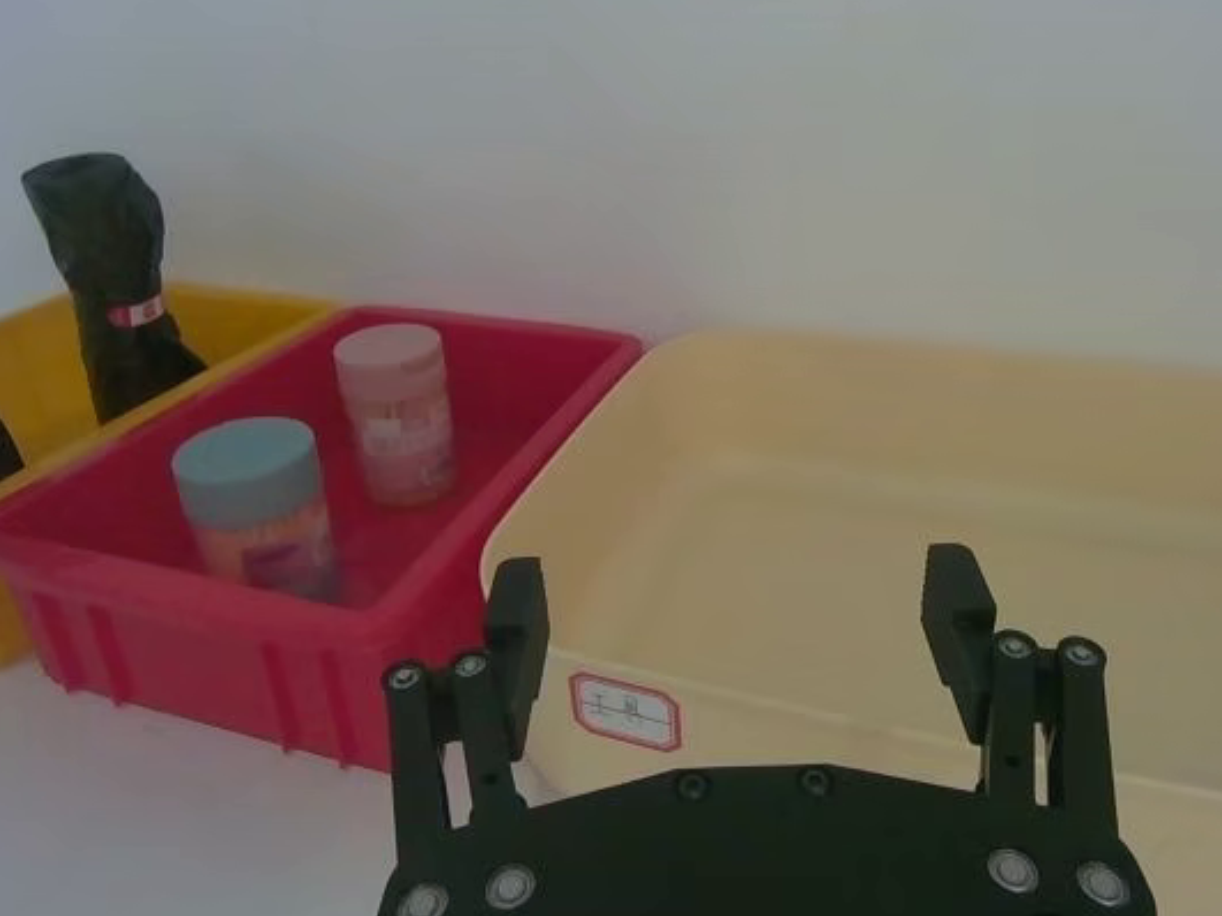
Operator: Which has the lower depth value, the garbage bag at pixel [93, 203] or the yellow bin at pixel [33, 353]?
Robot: The garbage bag, it seems.
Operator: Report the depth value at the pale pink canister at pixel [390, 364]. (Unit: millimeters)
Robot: The pale pink canister at pixel [390, 364] sits about 407 millimeters away.
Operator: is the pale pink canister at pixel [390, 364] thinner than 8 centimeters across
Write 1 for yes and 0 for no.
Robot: 1
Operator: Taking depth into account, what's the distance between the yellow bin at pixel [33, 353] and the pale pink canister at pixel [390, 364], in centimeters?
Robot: Estimated: 24.8 centimeters.
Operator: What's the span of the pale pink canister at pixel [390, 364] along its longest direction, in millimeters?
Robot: It's 87 millimeters long.
